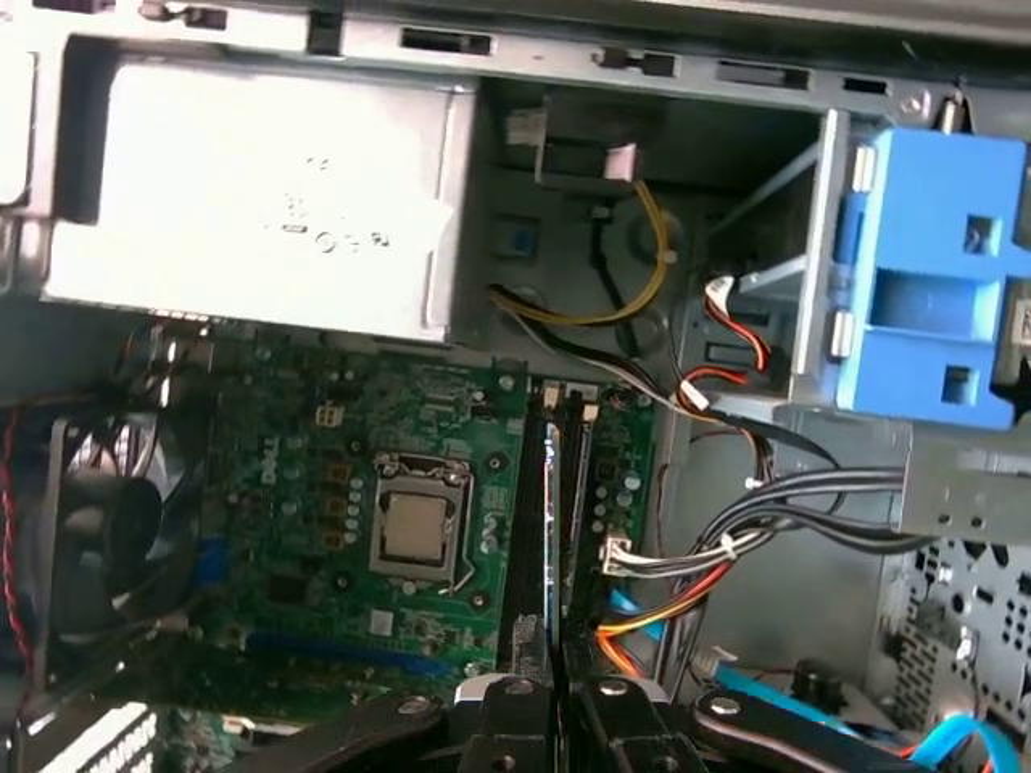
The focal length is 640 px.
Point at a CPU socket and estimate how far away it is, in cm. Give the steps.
Position in the image: (424, 491)
Opposite edges: (412, 579), (426, 457)
Apparent size = sqrt((426 - 412)^2 + (579 - 457)^2) = 123 px
True size ≈ 6.5 cm
Distance from the camera = focal length * true size / apparent size = 640 * 6.5 / 123 = 33.8 cm
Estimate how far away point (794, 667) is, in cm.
36.1
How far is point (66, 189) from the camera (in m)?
0.194
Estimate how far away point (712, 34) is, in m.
0.179
